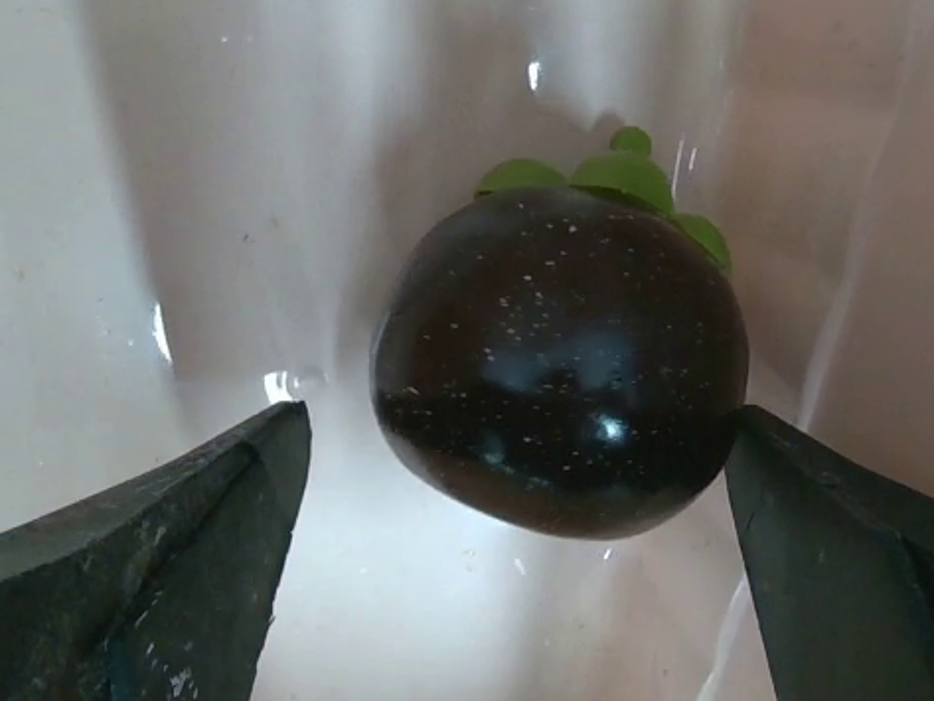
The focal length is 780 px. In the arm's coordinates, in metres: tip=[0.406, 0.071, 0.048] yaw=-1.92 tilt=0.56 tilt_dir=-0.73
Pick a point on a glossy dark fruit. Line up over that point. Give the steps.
Glossy dark fruit: at (561, 354)
Where the gripper would land: (517, 417)
Error right in the image ≈ 0.001 m
Error up in the image ≈ 0.023 m
Image right, in the arm's axes = (cos(yaw), sin(yaw)) = (cos(-1.92), sin(-1.92)) = (-0.342, -0.940)
Image up, in the arm's axes = (-sin(yaw), cos(yaw)) = (0.940, -0.342)
Move = error right * image right + error up * image up = 0.001 * (-0.342, -0.940) + 0.023 * (0.940, -0.342) = (0.021, -0.009) m
Goal = tip + move = (0.406, 0.071) + (0.021, -0.009) = (0.427, 0.062) m
Distance to move = sqrt(0.021^2 + (-0.009)^2) = 0.023 m
Lined up to begin with (within 0.02 m)? 0.023 >= 0.02, so no
